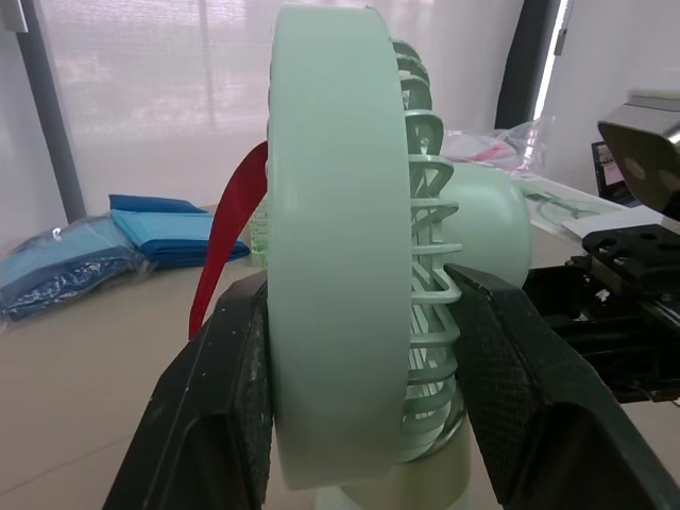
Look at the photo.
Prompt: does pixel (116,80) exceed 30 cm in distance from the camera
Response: Yes.

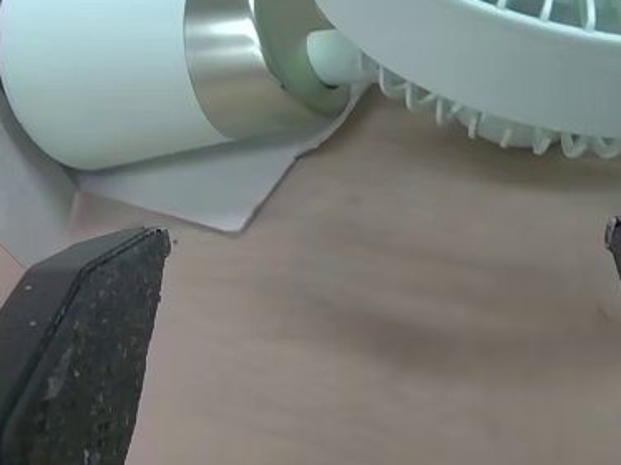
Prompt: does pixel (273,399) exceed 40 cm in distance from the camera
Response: No.

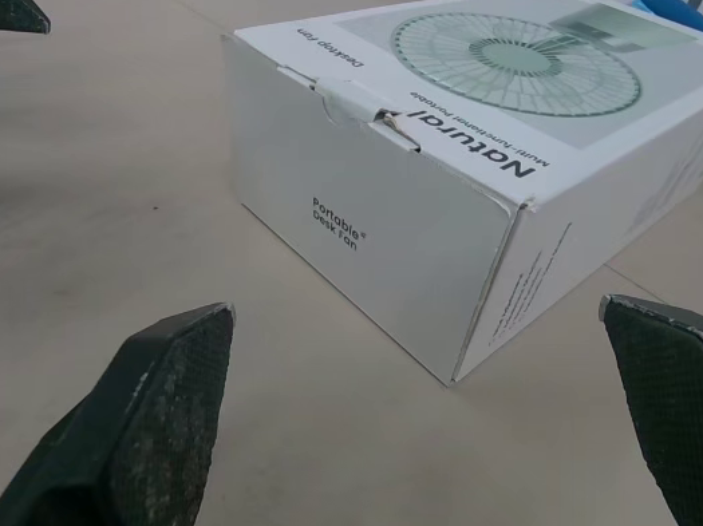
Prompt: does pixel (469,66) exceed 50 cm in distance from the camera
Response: No.

